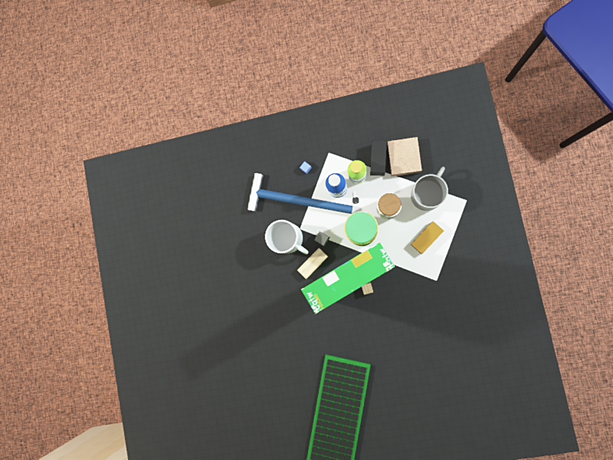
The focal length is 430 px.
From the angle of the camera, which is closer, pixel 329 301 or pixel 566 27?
pixel 329 301

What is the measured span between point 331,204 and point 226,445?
2.532 ft

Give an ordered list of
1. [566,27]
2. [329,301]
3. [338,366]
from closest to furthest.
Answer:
1. [329,301]
2. [338,366]
3. [566,27]

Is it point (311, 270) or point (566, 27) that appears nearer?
point (311, 270)

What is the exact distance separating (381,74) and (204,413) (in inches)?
64.18

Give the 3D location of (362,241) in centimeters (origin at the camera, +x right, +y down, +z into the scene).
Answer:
(14.5, 2.9, 111.7)

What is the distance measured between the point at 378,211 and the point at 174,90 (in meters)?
1.479

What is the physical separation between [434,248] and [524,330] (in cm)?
32.2

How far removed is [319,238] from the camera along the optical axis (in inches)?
48.67

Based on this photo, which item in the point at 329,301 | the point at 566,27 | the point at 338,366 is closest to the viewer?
the point at 329,301

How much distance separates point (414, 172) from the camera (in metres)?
1.237

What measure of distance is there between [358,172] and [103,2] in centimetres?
195.8

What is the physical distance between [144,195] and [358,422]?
933 millimetres

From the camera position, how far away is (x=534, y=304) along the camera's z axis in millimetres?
1178

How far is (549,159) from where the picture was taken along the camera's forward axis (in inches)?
75.46

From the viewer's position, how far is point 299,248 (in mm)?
1196

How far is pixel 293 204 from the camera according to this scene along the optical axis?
1.291 meters

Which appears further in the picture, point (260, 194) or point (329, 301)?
point (260, 194)

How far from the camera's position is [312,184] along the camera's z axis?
4.223ft

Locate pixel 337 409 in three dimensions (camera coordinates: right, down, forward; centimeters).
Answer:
(8.7, 50.3, 121.6)

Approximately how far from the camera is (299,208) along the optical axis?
4.225ft

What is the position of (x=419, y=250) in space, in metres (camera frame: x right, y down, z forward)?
(0.315, 0.057, 1.206)

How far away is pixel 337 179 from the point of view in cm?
114.0
